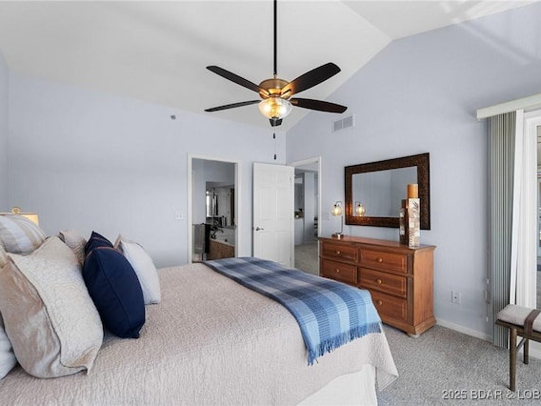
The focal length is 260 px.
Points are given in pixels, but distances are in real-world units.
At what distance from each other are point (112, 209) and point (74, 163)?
0.68 m

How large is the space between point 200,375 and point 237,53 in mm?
3146

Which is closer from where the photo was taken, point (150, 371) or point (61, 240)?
point (150, 371)

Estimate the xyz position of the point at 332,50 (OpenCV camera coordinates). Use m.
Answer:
(0.76, -1.87, 3.20)

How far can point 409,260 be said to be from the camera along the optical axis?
8.62 ft

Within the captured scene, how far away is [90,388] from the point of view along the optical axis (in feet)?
2.78

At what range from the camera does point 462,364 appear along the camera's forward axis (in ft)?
7.00

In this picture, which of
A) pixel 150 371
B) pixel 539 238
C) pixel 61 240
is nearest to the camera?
pixel 150 371

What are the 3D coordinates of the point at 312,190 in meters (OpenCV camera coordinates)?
(1.42, -0.43, 8.78)

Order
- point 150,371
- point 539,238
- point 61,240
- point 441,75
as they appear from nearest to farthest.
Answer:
point 150,371
point 61,240
point 539,238
point 441,75

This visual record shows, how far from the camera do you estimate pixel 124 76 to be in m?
3.19

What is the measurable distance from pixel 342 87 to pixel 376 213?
1.92 metres

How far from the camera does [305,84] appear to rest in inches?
78.5

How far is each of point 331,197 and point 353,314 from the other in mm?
2732

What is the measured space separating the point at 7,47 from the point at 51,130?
2.74 feet

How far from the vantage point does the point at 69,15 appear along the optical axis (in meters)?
2.35

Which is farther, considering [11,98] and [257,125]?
[257,125]

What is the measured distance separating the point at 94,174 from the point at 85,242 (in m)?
1.86

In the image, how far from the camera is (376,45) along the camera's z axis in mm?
3263

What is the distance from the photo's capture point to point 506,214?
233 centimetres

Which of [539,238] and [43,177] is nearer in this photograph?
[539,238]

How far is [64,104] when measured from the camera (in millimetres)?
3151

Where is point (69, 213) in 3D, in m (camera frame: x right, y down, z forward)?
(-2.41, 0.13, 3.18)
